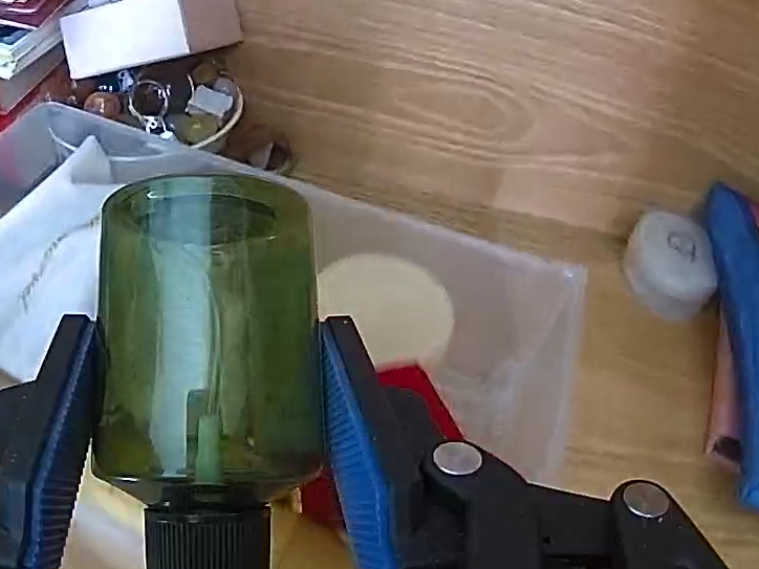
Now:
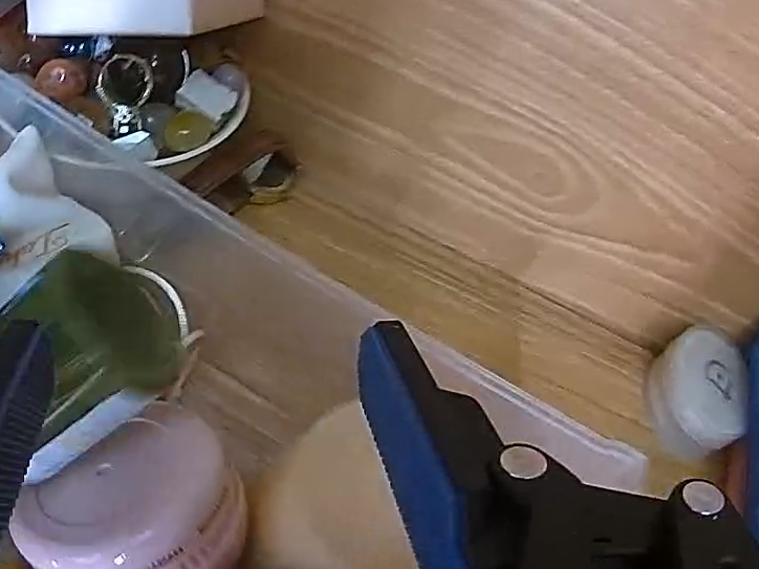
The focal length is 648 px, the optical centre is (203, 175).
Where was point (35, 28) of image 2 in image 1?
[75, 75]
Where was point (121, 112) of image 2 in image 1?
[150, 121]
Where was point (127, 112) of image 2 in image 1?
[154, 120]
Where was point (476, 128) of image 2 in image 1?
[420, 88]
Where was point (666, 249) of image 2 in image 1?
[604, 150]
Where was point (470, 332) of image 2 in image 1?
hidden
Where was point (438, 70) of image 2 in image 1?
[379, 50]
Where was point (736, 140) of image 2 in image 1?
[627, 43]
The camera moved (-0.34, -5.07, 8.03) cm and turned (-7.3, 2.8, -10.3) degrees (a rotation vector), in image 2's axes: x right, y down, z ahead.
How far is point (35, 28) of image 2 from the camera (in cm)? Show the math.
In image 1: (75, 75)
Lens distortion: small
Without the rotation = (75, 75) rotated by (7.3, -2.8, 10.3) degrees = (66, -38)
Disparity in y = -38 - 28 = -66 px
Pixels from centre = -38 - 175 = -213 px
Depth = (focal length * move down - pixels from centre * move ahead) / disparity = (648 * (-5.07) - (-213) * 8.03) / (-66) = (-3285.36 - (-1710.39)) / (-66) = -1574.97 / (-66) = 23.9 cm
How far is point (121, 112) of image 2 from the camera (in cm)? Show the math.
In image 1: (150, 121)
Lens distortion: small
Without the rotation = (150, 121) rotated by (7.3, -2.8, 10.3) degrees = (135, 25)
Disparity in y = 25 - 112 = -87 px
Pixels from centre = 25 - 175 = -150 px
Depth = (focal length * move down - pixels from centre * move ahead) / disparity = (648 * (-5.07) - (-150) * 8.03) / (-87) = (-3285.36 - (-1204.5)) / (-87) = -2080.86 / (-87) = 23.9 cm
